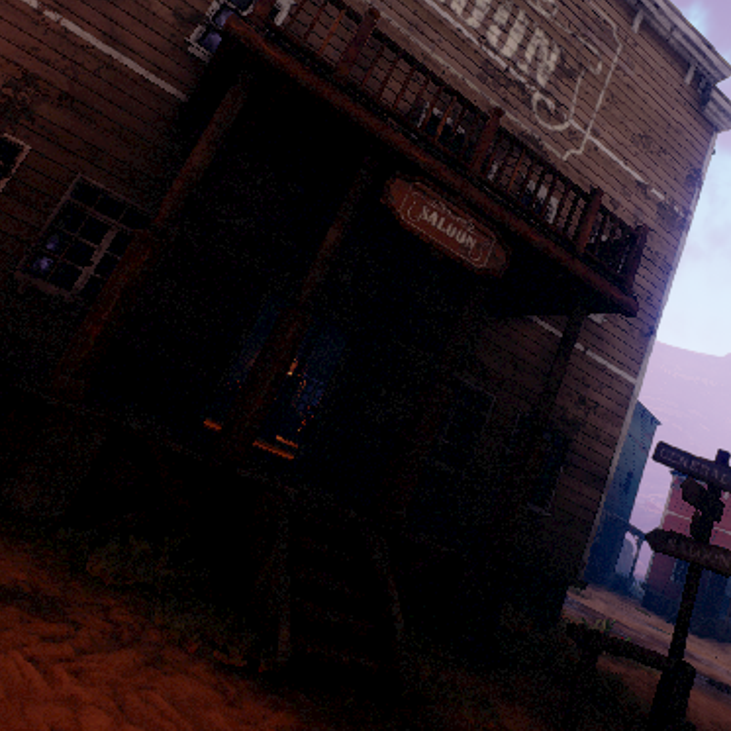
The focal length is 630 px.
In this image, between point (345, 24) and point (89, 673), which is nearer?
point (89, 673)

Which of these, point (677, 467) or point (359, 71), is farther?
point (359, 71)

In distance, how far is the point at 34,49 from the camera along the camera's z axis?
7.99 m

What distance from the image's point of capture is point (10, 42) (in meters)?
7.89

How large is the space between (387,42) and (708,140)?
413 inches

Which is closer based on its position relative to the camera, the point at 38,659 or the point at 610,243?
the point at 38,659

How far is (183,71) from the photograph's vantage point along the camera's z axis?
872 centimetres

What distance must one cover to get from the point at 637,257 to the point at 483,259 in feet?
8.95

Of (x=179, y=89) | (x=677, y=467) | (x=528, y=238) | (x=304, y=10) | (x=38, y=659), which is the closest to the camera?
(x=38, y=659)

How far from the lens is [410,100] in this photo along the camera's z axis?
10.2 metres

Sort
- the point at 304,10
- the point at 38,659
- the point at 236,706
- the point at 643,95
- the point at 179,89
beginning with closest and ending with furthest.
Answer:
the point at 38,659 → the point at 236,706 → the point at 179,89 → the point at 304,10 → the point at 643,95

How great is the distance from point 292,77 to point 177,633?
4878mm

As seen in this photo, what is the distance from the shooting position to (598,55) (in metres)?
11.8

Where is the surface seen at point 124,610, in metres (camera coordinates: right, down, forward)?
(-1.60, 1.61, 4.83)

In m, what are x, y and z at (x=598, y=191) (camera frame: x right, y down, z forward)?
(3.19, -2.39, 7.95)

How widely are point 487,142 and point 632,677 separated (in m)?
9.27

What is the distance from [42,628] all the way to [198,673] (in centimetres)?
96

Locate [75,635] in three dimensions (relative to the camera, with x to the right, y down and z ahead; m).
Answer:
(-1.65, 1.52, 4.17)

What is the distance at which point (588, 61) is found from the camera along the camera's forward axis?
1175cm

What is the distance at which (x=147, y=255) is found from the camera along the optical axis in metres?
6.15

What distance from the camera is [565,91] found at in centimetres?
1153

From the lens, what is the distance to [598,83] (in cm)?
1189

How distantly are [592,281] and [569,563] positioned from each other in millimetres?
6527
